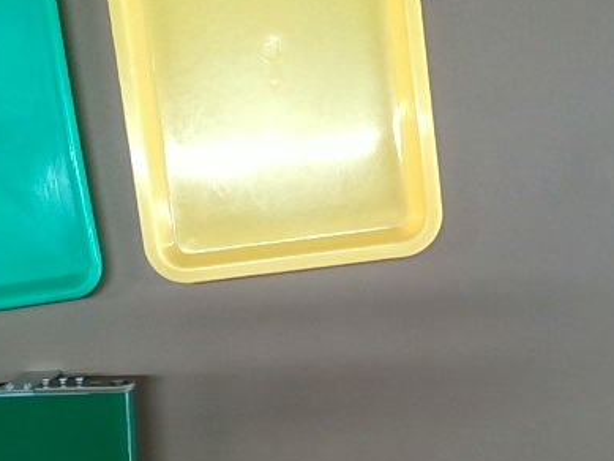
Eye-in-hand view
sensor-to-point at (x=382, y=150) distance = 56.2 centimeters
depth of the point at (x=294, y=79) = 55.8 centimeters
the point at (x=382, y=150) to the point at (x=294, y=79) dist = 10.2 centimeters
